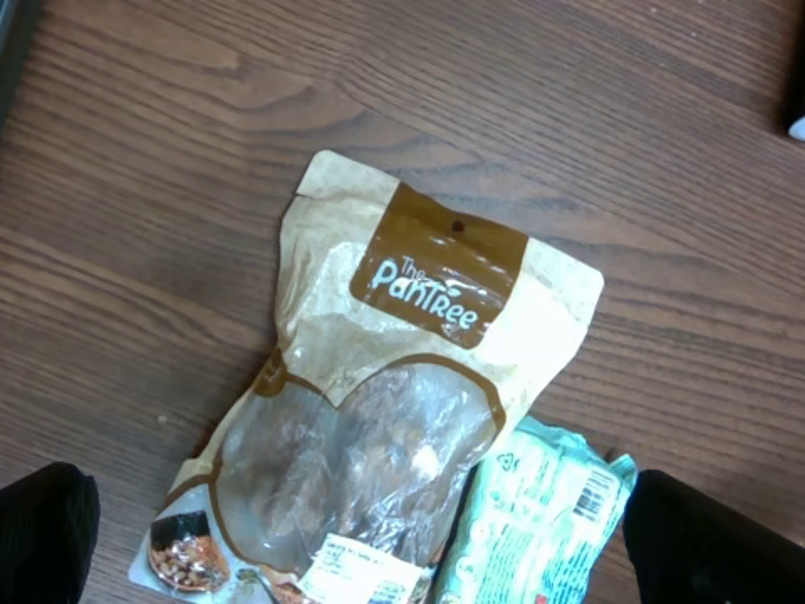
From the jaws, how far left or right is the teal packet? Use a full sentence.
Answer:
Measured left/right from the fingertips, the teal packet sits 9.7 cm to the right.
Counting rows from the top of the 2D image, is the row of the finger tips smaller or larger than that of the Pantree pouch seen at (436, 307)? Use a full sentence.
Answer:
The row number is larger for the finger tips.
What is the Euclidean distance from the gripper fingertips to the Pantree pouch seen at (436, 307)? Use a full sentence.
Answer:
From the end effector fingertips to the Pantree pouch seen at (436, 307) it is 16.4 cm.
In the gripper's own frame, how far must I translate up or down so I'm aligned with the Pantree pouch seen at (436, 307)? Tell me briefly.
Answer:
Move the gripper 4.0 cm down.
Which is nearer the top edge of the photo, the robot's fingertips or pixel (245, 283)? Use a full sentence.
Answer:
Pixel (245, 283) is closer to the top edge than the robot's fingertips.
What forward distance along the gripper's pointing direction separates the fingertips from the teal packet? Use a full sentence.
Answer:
To be level with the teal packet, the gripper must still advance 13.0 cm.
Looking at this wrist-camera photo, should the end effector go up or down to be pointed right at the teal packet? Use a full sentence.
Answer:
As shown by the wrist cam, the gripper reaches the teal packet in aim by moving down.
